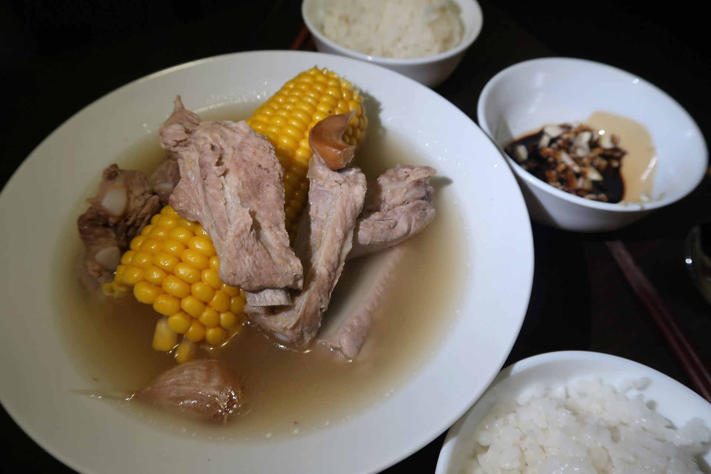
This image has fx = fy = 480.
I'm curious how long the pork rib @ (234, 200) is.
1. 5.9cm 2. 8.9cm
2. 8.9cm
Give me the depth of the pork rib @ (234, 200).
1. 19.7cm 2. 9.0cm
1. 19.7cm
What's the camera's distance to the boiled pork rib meat @ (319, 249)?
1. 38.4cm 2. 11.8cm 3. 21.3cm
3. 21.3cm
Judging by the image, how wide do you think the pork rib @ (234, 200) is?
1. 1.6cm 2. 0.9cm 3. 2.6cm 4. 4.3cm
4. 4.3cm
